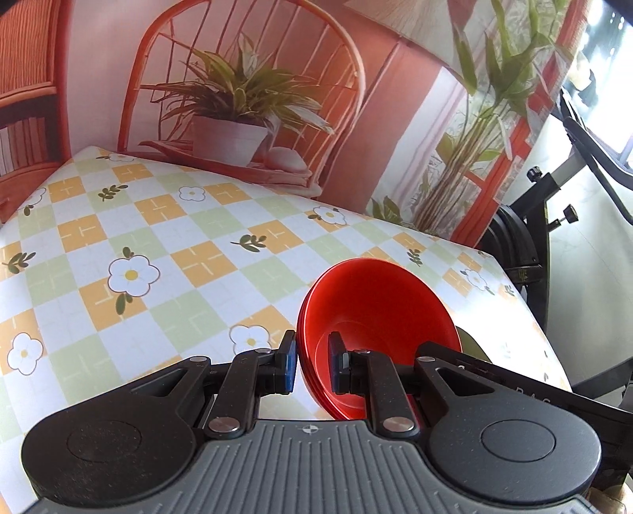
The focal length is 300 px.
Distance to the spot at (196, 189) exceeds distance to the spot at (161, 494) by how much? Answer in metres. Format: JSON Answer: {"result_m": 0.374}
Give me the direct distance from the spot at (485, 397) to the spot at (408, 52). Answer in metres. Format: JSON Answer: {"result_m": 0.558}
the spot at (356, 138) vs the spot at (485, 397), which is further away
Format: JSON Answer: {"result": "spot at (356, 138)"}
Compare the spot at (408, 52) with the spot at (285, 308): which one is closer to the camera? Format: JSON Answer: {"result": "spot at (285, 308)"}
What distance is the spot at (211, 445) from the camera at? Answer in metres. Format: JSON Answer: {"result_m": 0.051}
